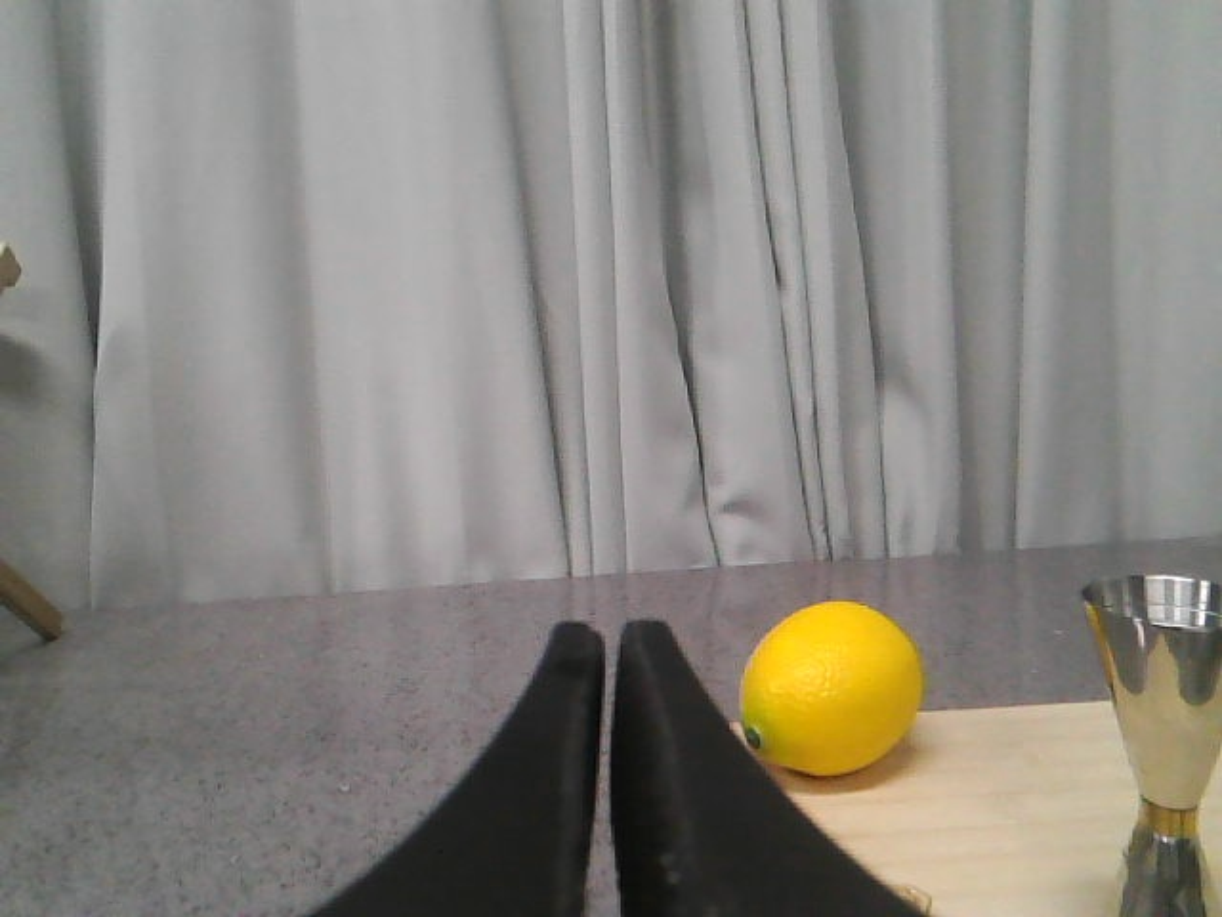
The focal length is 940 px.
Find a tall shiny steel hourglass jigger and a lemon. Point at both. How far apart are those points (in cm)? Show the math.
Tall shiny steel hourglass jigger: pixel (1156, 625), depth ~ 24.5 cm
Lemon: pixel (833, 682), depth ~ 38.2 cm
Gap across the image ~ 7.4 cm
Depth gap = 38.2 - 24.5 = 13.7 cm
Total distance = sqrt(gap across the image**2 + depth gap**2) = sqrt(7.4**2 + 13.7**2) = 15.6 cm
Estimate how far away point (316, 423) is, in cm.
75.5
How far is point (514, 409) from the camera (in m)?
0.746
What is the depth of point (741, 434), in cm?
76.7
